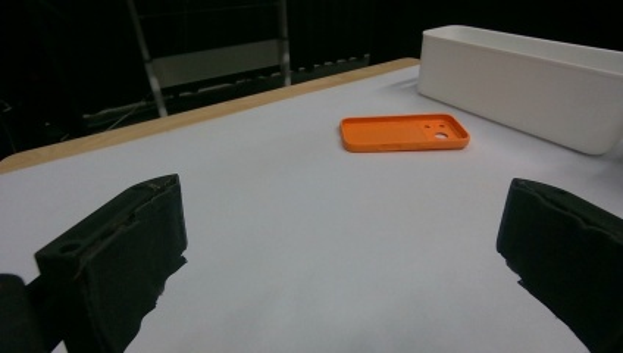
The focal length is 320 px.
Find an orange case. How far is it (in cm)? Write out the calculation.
Position in the image: (420, 131)
Endpoints: (341, 134), (466, 130)
Size in pixels = √((466 − 341)² + (134 − 130)²) = 125 px
True size ≈ 15.6 cm
Distance = focal length × true size ÷ size in pixels = 320 × 15.6 ÷ 125 = 39.9 cm
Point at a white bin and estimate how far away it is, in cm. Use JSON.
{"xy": [541, 84], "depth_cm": 37.3}
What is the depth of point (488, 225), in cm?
27.8
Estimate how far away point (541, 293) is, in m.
0.08
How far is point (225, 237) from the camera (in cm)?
26.9
